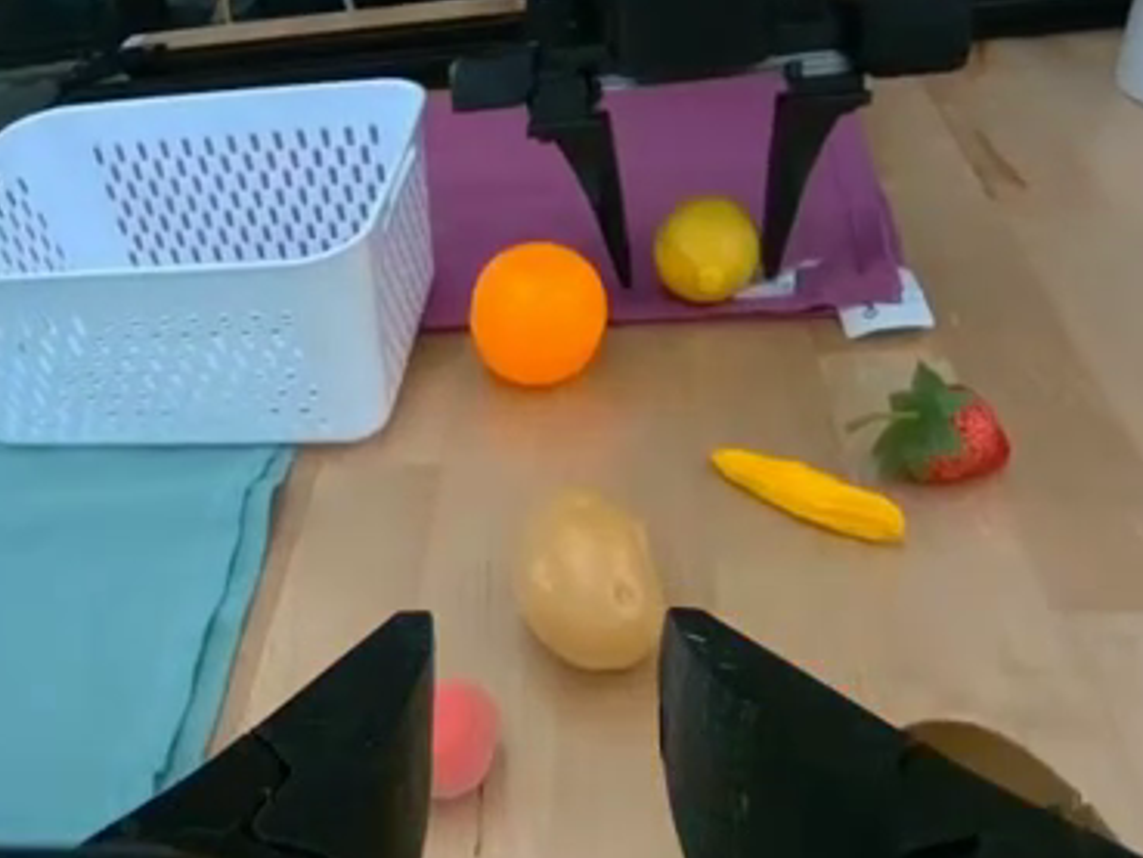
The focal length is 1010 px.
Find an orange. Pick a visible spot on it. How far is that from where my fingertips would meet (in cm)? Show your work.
Where the fingertips would meet: at (554, 659), depth ~ 11.0 cm
Orange: at (540, 311), depth ~ 36.6 cm
Forward = object depth - fingertip depth = 36.6 - 11.0 = 25.6 cm
Right of the fingertips ~ 1.9 cm
Down from the fingertips ~ -8.2 cm
Total distance = sqrt(forward**2 + right**2 + down**2) = sqrt(25.6**2 + 1.9**2 + (-8.2)**2) = 26.9 cm
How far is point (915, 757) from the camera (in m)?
0.072
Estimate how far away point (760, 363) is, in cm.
38.3
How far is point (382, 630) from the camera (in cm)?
10.1
